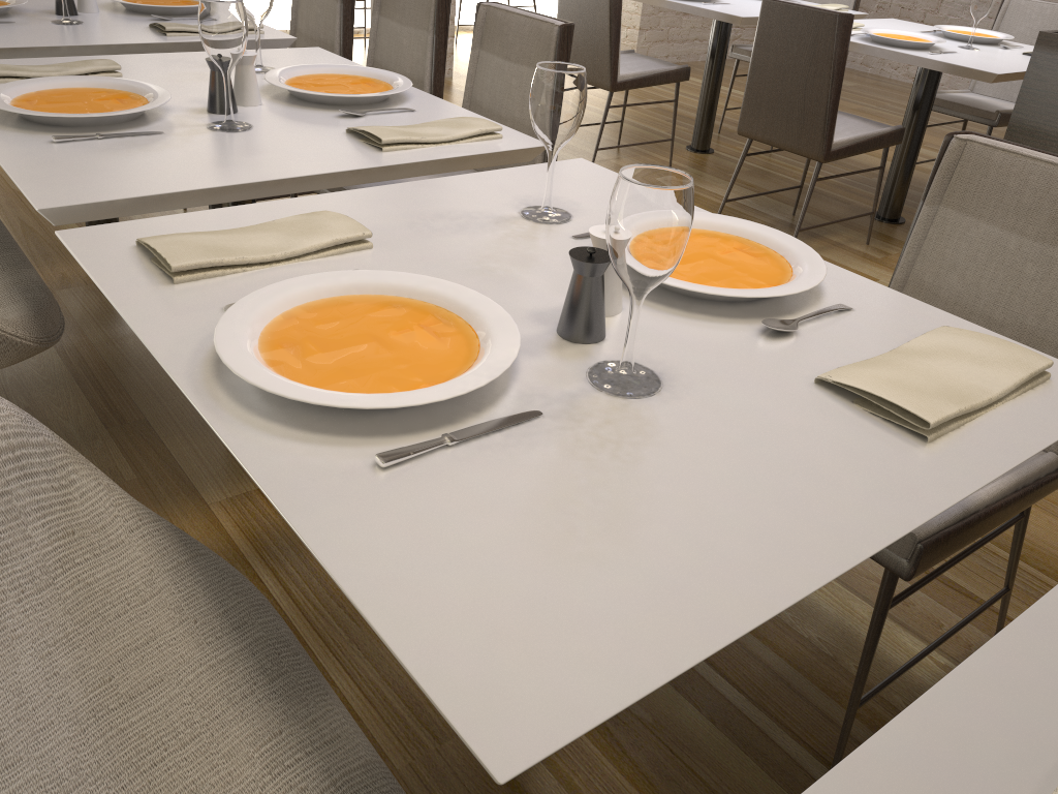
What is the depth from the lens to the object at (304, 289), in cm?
99.0
